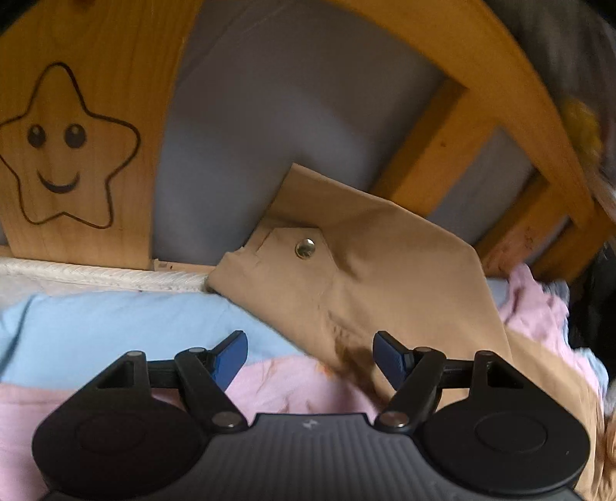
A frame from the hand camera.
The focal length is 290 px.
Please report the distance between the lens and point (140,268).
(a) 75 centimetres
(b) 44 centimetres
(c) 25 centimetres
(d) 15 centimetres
d
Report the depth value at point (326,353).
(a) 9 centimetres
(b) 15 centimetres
b
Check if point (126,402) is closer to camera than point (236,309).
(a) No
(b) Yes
b
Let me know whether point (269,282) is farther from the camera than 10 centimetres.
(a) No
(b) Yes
b
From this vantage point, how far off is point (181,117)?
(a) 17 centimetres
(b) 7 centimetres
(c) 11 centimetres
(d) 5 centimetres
c
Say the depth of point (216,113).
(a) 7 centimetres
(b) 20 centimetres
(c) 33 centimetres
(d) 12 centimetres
d
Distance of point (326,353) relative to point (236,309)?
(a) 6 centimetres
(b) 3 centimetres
a
